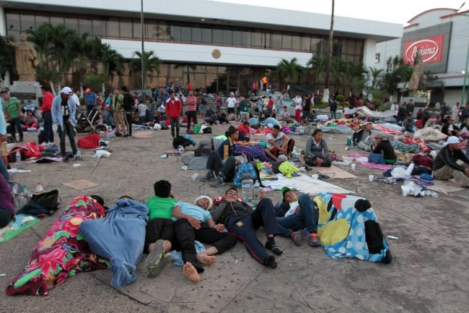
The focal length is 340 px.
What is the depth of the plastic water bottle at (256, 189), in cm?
652.7
